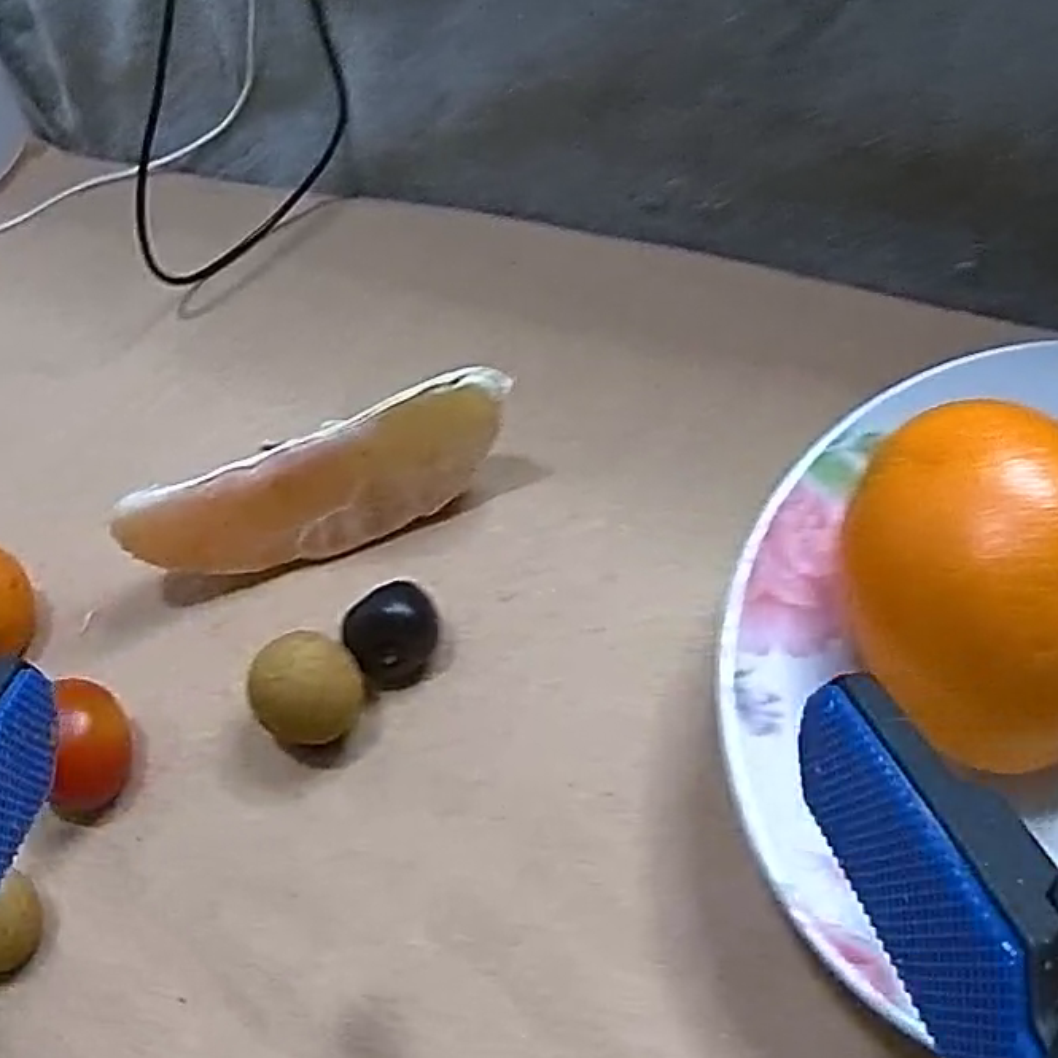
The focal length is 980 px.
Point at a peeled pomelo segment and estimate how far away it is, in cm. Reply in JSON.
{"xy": [318, 486], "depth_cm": 25.4}
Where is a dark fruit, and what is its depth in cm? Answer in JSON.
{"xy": [393, 632], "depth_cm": 22.3}
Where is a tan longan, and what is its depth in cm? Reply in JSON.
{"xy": [306, 688], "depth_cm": 20.9}
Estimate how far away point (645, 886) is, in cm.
17.9
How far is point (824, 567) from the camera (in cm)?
20.1
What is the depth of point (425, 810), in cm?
20.4
